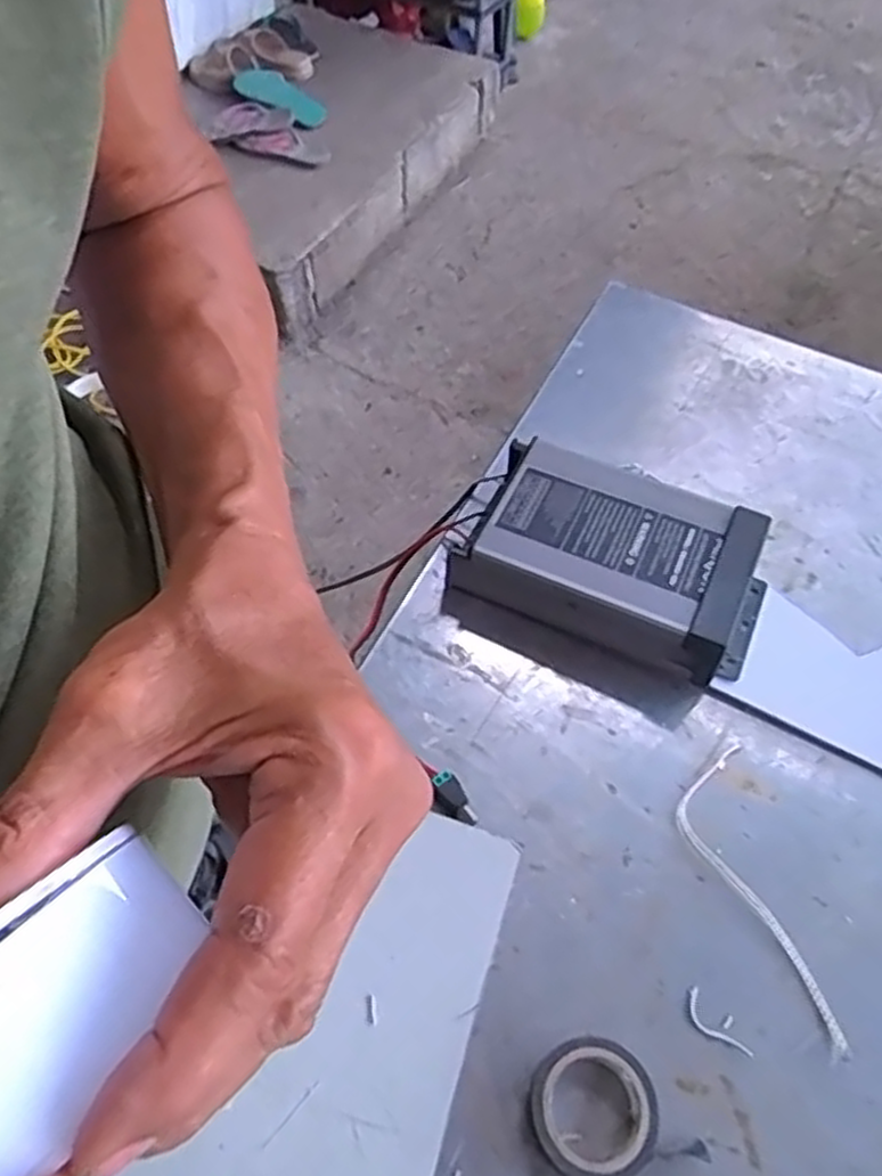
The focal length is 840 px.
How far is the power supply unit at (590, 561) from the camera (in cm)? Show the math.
Edge pixels: (486, 509), (742, 606)
Physical span ≈ 17.7 cm
Apparent span = √((742 - 486)² + (606 - 509)²) = 274 px
Depth = focal length × physical span / apparent span = 840 × 17.7 / 274 = 54.3 cm
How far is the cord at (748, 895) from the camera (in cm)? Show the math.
Edge pixels: (722, 750), (835, 1061)
Physical span ≈ 17.8 cm
Apparent span = √((835 - 722)² + (1061 - 750)²) = 331 px
Depth = focal length × physical span / apparent span = 840 × 17.8 / 331 = 45.2 cm
